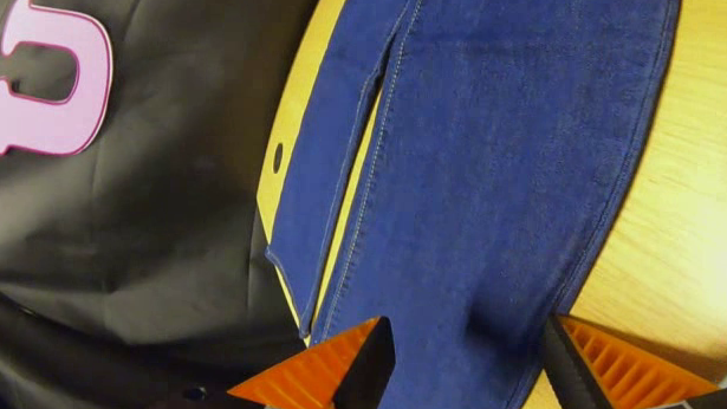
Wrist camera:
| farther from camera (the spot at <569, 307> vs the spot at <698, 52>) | The spot at <569, 307> |
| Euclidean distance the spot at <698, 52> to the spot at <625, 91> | 3.3cm |
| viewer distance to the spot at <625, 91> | 10.4cm |
